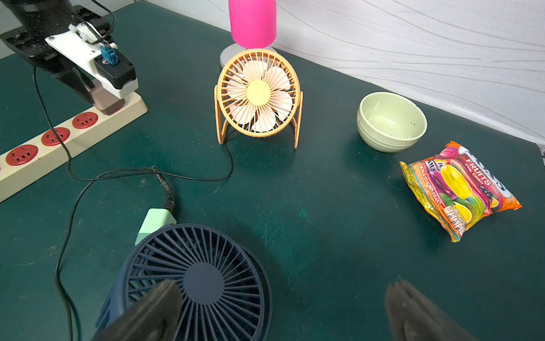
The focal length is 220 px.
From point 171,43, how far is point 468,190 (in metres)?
0.735

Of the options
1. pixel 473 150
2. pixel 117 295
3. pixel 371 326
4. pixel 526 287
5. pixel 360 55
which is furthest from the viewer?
pixel 360 55

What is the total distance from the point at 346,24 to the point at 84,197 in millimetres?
601

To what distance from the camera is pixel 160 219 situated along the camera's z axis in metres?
0.284

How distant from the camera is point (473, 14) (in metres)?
0.391

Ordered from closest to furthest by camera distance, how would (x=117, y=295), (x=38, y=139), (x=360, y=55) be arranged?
1. (x=117, y=295)
2. (x=38, y=139)
3. (x=360, y=55)

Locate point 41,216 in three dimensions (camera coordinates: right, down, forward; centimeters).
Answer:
(-32.8, 6.1, 32.1)

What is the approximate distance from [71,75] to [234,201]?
29.2 centimetres

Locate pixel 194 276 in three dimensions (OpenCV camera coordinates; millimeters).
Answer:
(-70, 88, 198)

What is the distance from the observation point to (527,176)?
40.8 centimetres

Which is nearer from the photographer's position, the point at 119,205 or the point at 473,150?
the point at 119,205

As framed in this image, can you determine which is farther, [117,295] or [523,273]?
[523,273]

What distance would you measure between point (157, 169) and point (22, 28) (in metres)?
0.215

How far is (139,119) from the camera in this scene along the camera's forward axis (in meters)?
0.440

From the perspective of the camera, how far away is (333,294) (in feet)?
0.924

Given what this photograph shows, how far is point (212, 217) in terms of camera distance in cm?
33.3

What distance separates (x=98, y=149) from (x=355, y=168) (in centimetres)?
46.0

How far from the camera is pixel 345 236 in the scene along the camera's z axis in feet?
1.068

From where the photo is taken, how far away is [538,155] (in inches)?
17.37

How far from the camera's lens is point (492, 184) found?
1.085ft

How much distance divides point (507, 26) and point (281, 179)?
48.2 cm

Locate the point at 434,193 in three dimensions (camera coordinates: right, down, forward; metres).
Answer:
(0.247, 0.033, 0.325)

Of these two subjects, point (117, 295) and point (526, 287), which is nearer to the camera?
point (117, 295)
